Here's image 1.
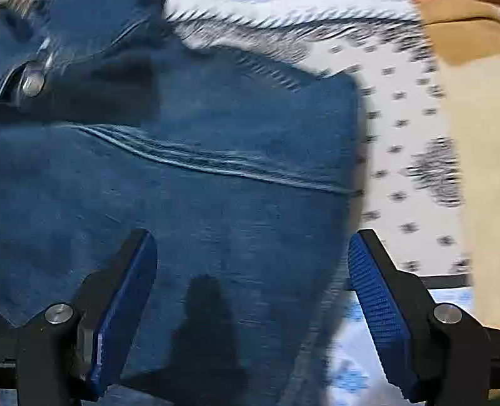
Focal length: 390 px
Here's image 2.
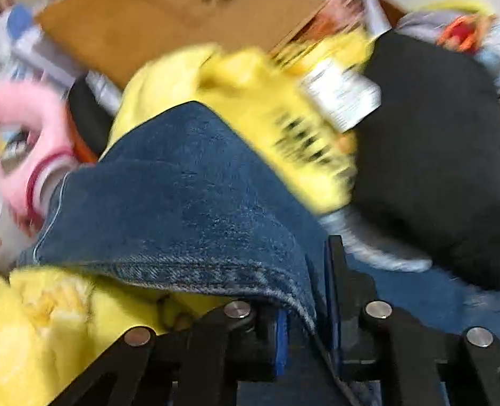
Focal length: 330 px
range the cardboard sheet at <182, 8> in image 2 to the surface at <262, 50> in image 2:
14.7 centimetres
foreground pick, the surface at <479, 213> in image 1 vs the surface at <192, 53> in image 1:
The surface at <479, 213> in image 1
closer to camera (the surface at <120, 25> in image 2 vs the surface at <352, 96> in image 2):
The surface at <352, 96> in image 2
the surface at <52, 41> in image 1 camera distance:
28.4 centimetres
